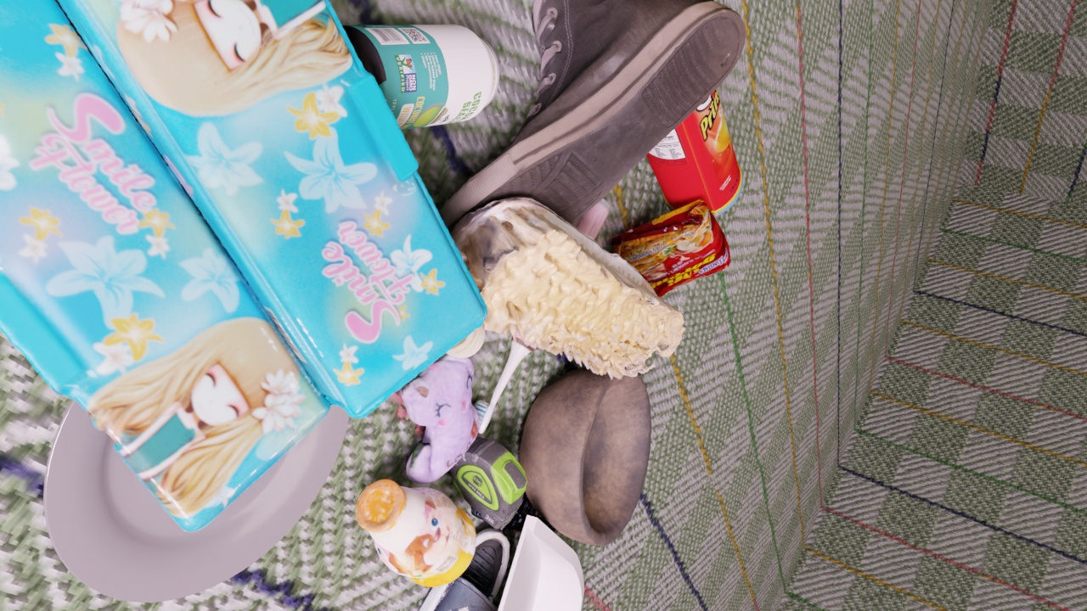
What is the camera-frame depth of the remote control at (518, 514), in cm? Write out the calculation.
Opposite edges: (471, 509), (556, 530)
Actual size across the view ~ 8.1 cm
Size in pixels = sqrt((556 - 471)**2 + (530 - 509)**2) = 88 px
Focal length ~ 780 px
Distance from the camera = focal length * actual size / size in pixels = 780 * 8.1 / 88 = 71.8 cm
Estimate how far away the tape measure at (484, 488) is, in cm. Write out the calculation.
Opposite edges: (458, 461), (519, 509)
Actual size across the view ~ 6.2 cm
Size in pixels = sqrt((519 - 458)**2 + (509 - 461)**2) = 78 px
Distance from the camera = focal length * actual size / size in pixels = 780 * 6.2 / 78 = 62.0 cm
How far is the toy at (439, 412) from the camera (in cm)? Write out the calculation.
Opposite edges: (435, 361), (446, 473)
Actual size across the view ~ 8.1 cm
Size in pixels = sqrt((446 - 435)**2 + (473 - 361)**2) = 113 px
Distance from the camera = focal length * actual size / size in pixels = 780 * 8.1 / 113 = 55.9 cm
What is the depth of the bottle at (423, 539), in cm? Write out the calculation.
Opposite edges: (358, 524), (474, 524)
Actual size across the view ~ 8.2 cm
Size in pixels = 474 - 358 = 116 px
Distance from the camera = focal length * actual size / size in pixels = 780 * 8.2 / 116 = 55.1 cm
